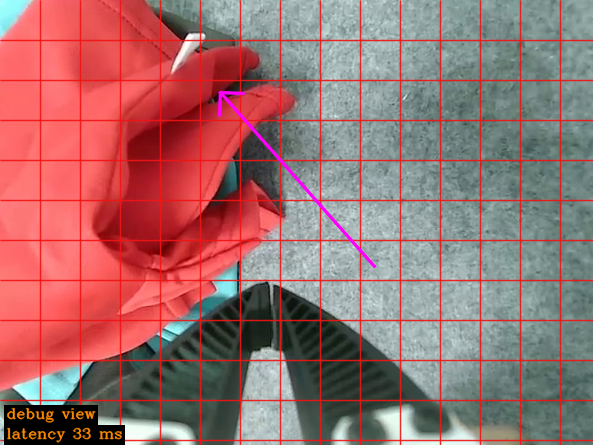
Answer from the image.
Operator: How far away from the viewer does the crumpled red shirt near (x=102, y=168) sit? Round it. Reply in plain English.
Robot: The range from the camera to the crumpled red shirt near (x=102, y=168) is 12 cm.
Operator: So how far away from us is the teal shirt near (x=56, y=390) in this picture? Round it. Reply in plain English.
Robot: From the viewpoint of this photo, the teal shirt near (x=56, y=390) is 20 cm away.
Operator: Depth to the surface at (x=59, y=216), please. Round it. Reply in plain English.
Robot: As far as I can tell, the surface at (x=59, y=216) is 12 cm from the camera.
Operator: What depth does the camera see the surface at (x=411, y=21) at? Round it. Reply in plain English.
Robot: The surface at (x=411, y=21) appears at a camera distance of 23 cm.
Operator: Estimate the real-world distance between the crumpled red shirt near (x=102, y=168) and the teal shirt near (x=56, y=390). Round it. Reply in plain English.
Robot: Going straight from the crumpled red shirt near (x=102, y=168) to the teal shirt near (x=56, y=390) covers 14 cm.
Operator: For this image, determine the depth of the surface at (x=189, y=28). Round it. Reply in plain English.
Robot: Looking through the camera, the surface at (x=189, y=28) is about 23 cm away.
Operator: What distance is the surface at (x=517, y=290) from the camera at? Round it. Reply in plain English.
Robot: The surface at (x=517, y=290) lies at roughly 23 cm from the camera.
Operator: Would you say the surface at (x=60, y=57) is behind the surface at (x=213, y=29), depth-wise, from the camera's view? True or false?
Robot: False
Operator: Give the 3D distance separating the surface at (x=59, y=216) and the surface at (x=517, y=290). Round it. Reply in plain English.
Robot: The distance separating the surface at (x=59, y=216) and the surface at (x=517, y=290) is roughly 22 cm.
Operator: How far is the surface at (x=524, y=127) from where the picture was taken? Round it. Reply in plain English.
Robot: The surface at (x=524, y=127) lies at roughly 22 cm from the camera.
